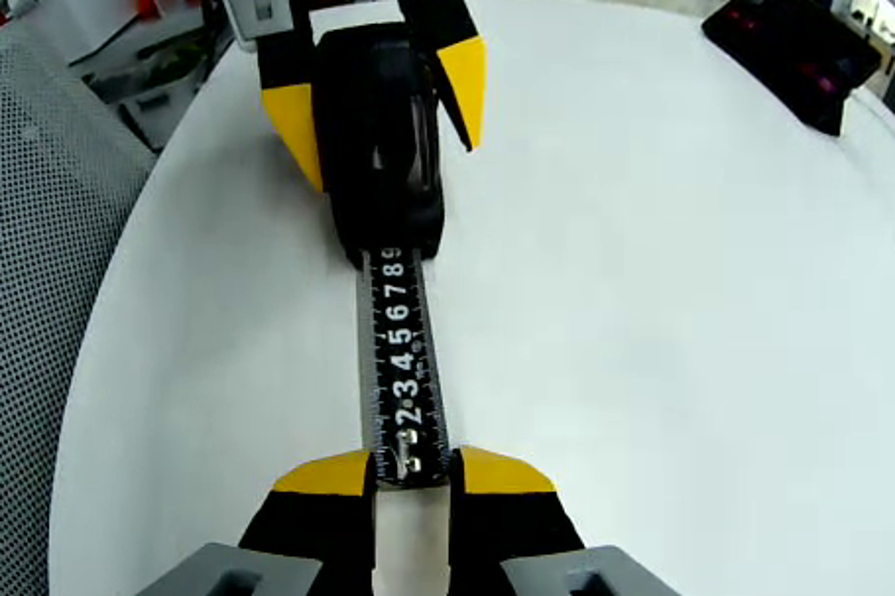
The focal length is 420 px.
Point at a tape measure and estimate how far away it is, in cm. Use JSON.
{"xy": [406, 433], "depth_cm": 11.9}
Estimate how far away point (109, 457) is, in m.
0.119
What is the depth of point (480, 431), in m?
0.130
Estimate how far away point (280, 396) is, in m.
0.140
